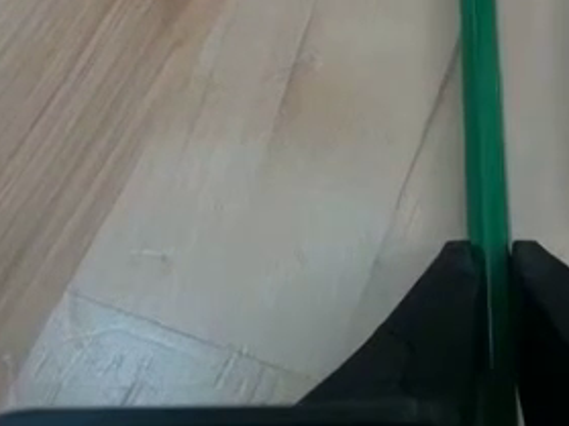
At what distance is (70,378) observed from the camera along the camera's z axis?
0.092 m

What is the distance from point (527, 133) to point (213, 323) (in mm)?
51

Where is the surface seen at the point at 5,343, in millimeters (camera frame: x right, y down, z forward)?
(-34, 16, 94)

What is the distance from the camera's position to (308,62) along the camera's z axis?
0.098 meters

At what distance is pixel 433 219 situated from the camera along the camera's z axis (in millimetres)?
90

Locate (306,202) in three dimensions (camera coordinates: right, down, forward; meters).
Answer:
(0.003, -0.001, 0.092)

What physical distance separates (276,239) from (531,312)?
3.5 cm

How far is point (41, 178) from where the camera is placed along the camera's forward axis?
99mm

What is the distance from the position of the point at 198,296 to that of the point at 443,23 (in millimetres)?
53

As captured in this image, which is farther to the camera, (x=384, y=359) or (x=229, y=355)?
(x=229, y=355)

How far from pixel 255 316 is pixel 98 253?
0.075 ft

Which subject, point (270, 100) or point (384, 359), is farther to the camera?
point (270, 100)

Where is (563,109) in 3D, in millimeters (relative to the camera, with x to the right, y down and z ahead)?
(42, -16, 93)

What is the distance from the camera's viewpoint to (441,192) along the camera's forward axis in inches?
3.59

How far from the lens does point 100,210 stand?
0.317ft

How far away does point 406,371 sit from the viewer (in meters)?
0.064

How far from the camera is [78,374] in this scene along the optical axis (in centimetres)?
9.2

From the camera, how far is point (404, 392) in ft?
0.197

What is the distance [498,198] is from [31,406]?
0.215 ft

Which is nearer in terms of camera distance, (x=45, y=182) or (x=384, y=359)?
(x=384, y=359)

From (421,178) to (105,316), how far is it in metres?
0.045
